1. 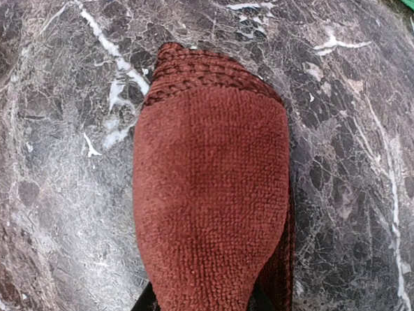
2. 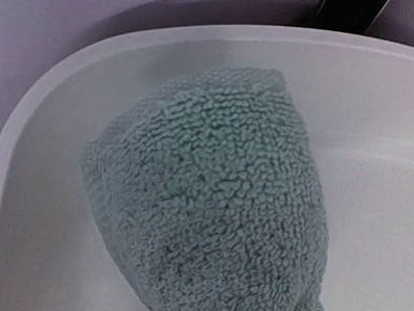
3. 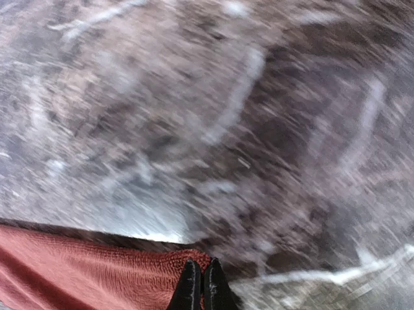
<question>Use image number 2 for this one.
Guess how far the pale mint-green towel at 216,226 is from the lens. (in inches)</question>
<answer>2.9 in</answer>
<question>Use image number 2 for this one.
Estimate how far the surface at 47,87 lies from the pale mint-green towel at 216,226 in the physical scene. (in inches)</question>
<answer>3.3 in</answer>
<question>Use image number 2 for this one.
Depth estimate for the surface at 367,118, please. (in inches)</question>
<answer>7.1 in</answer>
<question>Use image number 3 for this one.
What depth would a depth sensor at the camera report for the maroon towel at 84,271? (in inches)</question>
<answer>4.3 in</answer>
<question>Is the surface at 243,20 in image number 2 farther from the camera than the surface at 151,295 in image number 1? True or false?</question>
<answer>True</answer>
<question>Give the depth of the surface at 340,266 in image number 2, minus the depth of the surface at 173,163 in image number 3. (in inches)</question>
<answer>3.5 in</answer>
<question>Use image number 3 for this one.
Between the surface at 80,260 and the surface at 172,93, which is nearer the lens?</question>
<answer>The surface at 172,93</answer>
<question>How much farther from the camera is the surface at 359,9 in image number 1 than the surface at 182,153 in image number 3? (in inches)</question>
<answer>3.2 in</answer>
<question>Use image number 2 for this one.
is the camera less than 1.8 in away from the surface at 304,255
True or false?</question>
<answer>False</answer>
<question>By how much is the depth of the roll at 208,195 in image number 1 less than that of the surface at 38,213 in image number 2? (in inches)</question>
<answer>2.4 in</answer>
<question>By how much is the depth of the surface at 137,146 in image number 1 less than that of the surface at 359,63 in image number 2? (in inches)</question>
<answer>2.7 in</answer>
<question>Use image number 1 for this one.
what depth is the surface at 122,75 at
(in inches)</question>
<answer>5.4 in</answer>
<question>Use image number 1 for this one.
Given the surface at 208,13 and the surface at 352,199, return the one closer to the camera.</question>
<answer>The surface at 352,199</answer>
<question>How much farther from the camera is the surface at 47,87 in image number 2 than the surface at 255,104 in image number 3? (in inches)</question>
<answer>1.5 in</answer>
